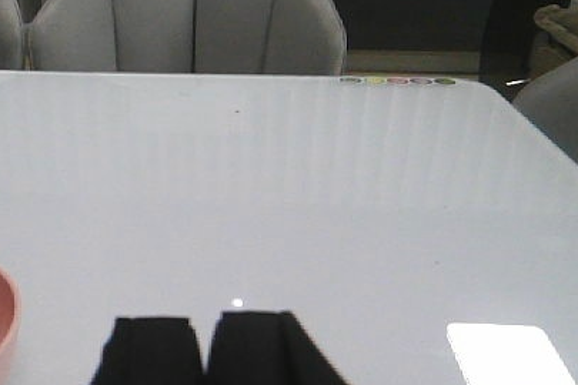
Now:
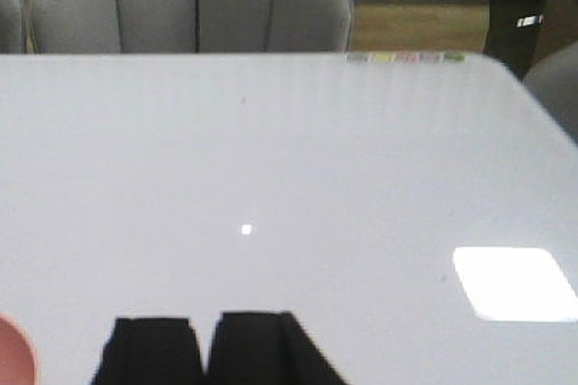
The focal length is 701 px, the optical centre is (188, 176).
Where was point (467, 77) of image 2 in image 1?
[458, 97]
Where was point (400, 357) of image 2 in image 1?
[392, 328]
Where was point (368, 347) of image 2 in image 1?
[359, 319]
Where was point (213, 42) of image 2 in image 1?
[208, 69]
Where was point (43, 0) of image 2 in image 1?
[43, 27]
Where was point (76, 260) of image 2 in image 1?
[63, 238]
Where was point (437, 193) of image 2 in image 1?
[429, 190]
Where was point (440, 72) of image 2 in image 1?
[431, 91]
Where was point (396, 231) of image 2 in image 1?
[388, 221]
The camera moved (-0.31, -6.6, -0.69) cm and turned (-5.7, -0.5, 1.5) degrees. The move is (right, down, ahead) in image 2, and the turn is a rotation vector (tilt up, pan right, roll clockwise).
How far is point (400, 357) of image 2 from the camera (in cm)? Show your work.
Same point in image 1: (392, 328)
Lens distortion: small
With the camera's turn undone = (392, 328) rotated by (5.7, 0.5, -1.5) degrees = (398, 251)
Disparity in y = 251 - 357 = -106 px
Pixels from centre = 251 - 176 = 75 px
Depth = (focal length × move down - pixels from centre × move ahead) / disparity = (701 × (-6.6) - 75 × (-0.69)) / (-106) = (-4626.6 - (-51.75)) / (-106) = -4574.85 / (-106) = 43.2 cm
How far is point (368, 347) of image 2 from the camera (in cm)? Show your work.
Same point in image 1: (359, 319)
Lens distortion: small
With the camera's turn undone = (359, 319) rotated by (5.7, 0.5, -1.5) degrees = (366, 243)
Disparity in y = 243 - 347 = -104 px
Pixels from centre = 243 - 176 = 67 px
Depth = (focal length × move down - pixels from centre × move ahead) / disparity = (701 × (-6.6) - 67 × (-0.69)) / (-104) = (-4626.6 - (-46.23)) / (-104) = -4580.37 / (-104) = 44.0 cm
